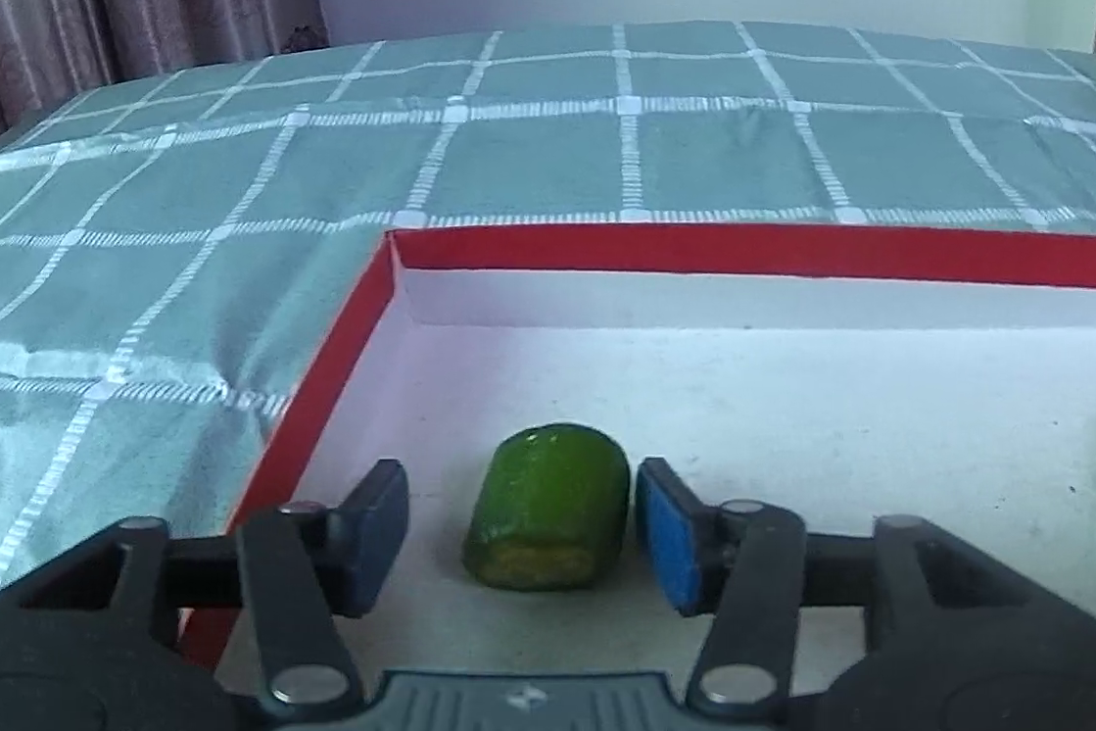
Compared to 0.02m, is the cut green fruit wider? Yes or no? yes
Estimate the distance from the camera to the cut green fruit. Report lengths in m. 0.138m
